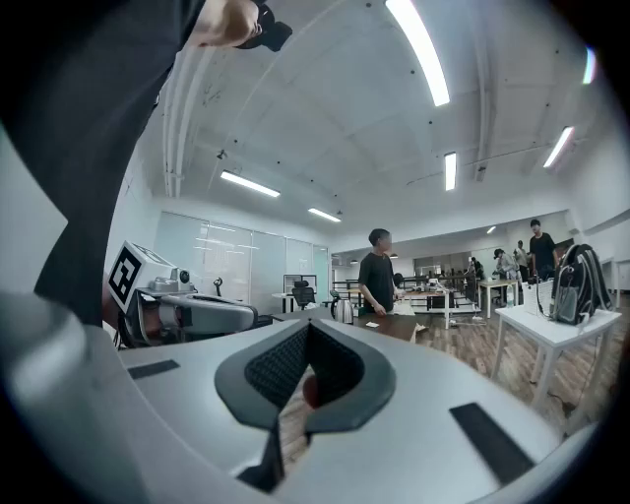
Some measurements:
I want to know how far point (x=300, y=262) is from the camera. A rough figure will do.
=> Its depth is about 486 cm.
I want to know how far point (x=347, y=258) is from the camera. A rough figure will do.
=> Its depth is about 636 cm.
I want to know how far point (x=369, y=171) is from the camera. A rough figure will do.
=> Its depth is about 355 cm.
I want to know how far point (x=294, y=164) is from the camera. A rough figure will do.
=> Its depth is about 335 cm.
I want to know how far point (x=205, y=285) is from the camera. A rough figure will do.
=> Its depth is about 282 cm.
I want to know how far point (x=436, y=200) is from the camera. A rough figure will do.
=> Its depth is about 358 cm.
